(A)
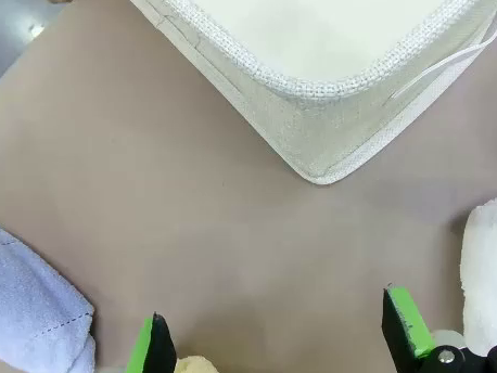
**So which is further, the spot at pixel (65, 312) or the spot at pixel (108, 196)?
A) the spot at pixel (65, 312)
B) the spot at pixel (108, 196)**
B

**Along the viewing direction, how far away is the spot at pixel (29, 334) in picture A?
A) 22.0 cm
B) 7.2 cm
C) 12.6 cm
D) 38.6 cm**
A

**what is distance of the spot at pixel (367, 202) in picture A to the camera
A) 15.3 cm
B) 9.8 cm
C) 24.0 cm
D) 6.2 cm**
C

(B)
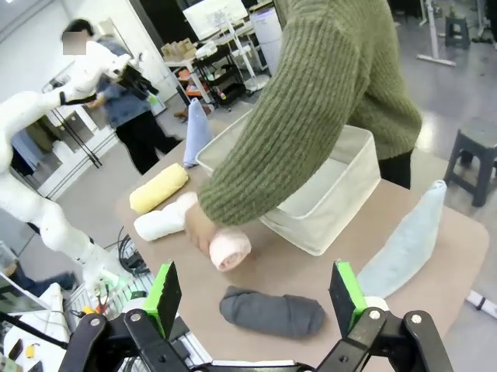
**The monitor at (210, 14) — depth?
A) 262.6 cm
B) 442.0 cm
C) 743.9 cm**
A

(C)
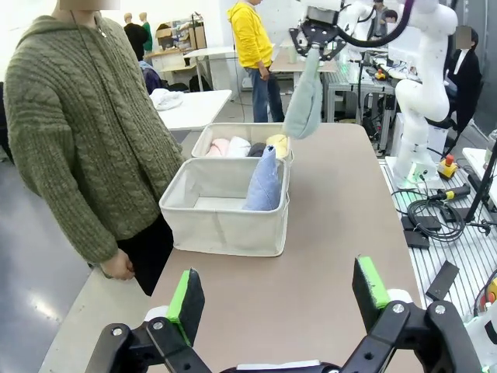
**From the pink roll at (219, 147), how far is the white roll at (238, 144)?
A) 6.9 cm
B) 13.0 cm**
A

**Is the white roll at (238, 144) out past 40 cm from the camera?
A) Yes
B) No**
A

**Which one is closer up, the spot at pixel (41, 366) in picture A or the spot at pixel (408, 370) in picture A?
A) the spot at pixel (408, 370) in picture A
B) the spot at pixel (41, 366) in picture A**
A

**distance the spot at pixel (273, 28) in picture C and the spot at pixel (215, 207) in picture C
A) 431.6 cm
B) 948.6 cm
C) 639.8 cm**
A

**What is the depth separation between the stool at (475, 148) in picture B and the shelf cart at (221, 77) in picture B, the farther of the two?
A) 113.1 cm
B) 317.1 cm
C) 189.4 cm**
C

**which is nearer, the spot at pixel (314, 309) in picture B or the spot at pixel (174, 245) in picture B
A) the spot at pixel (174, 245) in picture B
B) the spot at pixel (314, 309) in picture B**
B

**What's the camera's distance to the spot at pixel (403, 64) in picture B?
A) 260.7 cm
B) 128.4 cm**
A

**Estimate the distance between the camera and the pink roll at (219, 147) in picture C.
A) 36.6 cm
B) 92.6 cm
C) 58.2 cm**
B

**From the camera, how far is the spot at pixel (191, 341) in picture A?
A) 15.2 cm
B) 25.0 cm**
B

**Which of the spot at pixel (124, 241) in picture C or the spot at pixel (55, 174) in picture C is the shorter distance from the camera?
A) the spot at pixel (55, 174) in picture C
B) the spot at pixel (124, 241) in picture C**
A

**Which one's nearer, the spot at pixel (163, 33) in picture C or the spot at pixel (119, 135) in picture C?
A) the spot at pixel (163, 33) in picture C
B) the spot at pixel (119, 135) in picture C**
B

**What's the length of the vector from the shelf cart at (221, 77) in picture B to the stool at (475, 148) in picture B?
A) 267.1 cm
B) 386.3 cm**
A

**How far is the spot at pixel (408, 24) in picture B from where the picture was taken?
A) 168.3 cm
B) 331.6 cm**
B

